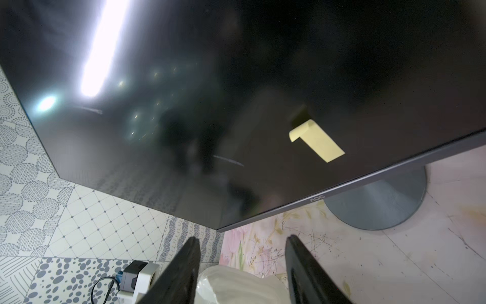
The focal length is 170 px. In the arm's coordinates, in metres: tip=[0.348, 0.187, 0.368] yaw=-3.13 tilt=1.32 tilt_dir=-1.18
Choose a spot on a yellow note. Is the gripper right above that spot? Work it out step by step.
Yellow note: at (307, 131)
Spot straight below the gripper: (438, 277)
Gap right in the picture ≈ 0.029 m (measured parallel to the ground, though from here the point appears left of the landing spot)
Gap up in the picture ≈ 0.089 m
Picture right, in the arm's axes = (cos(yaw), sin(yaw)) = (cos(-3.13), sin(-3.13)) = (-1.000, -0.012)
Picture up, in the arm's axes = (-sin(yaw), cos(yaw)) = (0.012, -1.000)
Move = gap right × picture right + gap up × picture up = 0.029 × (-1.000, -0.012) + 0.089 × (0.012, -1.000) = (-0.028, -0.089) m
Target = tip + move = (0.348, 0.187) + (-0.028, -0.089) = (0.320, 0.098) m
Distance to move = √((-0.028)² + (-0.089)²) = 0.093 m
Lined up (within 0.02 m)? 0.093 ≥ 0.02, so no
